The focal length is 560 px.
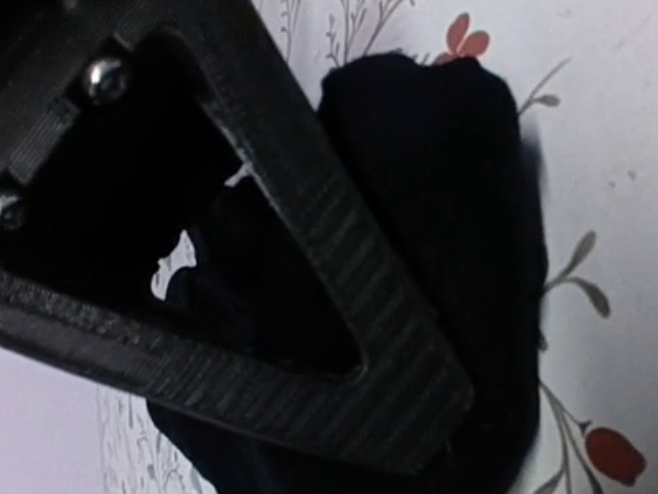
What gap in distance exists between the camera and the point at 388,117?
0.082 m

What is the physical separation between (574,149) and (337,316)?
44 millimetres

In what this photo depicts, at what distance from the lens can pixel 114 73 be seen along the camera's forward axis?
65 millimetres

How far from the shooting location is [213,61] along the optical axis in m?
0.068

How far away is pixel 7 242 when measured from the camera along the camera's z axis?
2.60 inches

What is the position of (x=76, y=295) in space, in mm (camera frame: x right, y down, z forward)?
(-32, 6, 67)

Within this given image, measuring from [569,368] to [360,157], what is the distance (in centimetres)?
4.5

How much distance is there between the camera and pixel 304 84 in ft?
0.544

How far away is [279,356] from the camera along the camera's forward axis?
0.080 metres

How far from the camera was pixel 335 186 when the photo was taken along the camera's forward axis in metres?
0.071

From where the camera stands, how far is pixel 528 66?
89mm

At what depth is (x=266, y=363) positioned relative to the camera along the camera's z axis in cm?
7.1

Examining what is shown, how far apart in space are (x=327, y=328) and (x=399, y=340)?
1.0cm

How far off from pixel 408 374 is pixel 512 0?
70mm

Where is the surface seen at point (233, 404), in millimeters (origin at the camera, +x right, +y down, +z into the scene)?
(-13, 20, 70)

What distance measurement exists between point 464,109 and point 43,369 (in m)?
0.605

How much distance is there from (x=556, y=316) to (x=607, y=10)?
0.049m

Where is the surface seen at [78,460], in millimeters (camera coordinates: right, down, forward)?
(-280, 229, 548)
